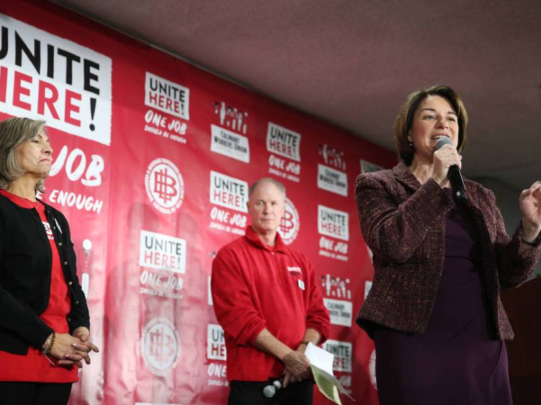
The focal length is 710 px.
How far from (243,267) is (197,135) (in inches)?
57.9

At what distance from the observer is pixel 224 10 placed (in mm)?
4117

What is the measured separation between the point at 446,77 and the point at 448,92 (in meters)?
3.17

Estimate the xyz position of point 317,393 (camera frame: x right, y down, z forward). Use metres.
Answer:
(0.34, 1.40, 5.15)

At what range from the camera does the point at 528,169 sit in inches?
274

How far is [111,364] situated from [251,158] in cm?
188

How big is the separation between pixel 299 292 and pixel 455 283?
1.87m

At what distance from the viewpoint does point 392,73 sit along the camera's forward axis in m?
4.97

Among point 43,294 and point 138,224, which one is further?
point 138,224

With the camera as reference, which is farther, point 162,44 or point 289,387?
point 162,44

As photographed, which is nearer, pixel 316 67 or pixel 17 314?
pixel 17 314

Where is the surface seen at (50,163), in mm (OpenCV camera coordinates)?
(-851, -151, 2723)

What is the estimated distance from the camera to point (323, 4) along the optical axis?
4061 millimetres

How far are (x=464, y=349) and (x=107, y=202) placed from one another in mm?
2713

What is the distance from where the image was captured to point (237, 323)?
3.26 m

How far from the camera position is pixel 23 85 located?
3659 mm

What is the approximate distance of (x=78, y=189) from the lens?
382 cm

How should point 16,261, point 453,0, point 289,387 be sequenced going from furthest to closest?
point 453,0, point 289,387, point 16,261

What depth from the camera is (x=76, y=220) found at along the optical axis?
3781 millimetres

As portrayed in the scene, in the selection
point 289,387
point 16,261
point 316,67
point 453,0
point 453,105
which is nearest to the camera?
point 453,105

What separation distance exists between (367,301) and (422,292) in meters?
0.14

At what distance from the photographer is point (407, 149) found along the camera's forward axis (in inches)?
79.2

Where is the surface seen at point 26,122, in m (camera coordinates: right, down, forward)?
(-0.95, -0.31, 2.75)
